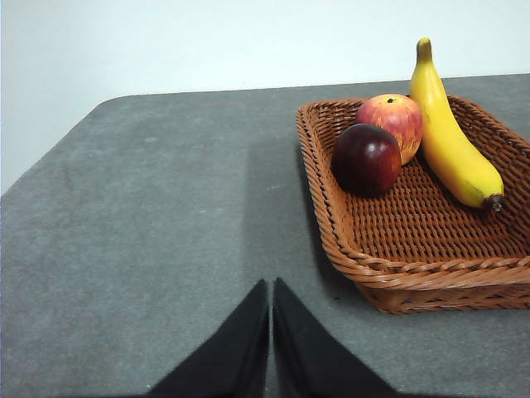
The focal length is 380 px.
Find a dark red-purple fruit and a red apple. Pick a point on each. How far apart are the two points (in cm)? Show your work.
Dark red-purple fruit: at (365, 157), depth: about 33.0 cm
Red apple: at (394, 112), depth: about 36.8 cm
Gap in the image plane: about 6.2 cm
Depth gap = 36.8 - 33.0 = 3.8 cm
Straight-line distance = sqrt(gap in the image plane^2 + depth gap^2) = sqrt(6.2^2 + 3.8^2) = 7.3 cm
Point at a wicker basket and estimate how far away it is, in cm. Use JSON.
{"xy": [418, 250], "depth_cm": 29.5}
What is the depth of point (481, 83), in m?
0.665
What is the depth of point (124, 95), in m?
0.698
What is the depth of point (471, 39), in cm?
67.3
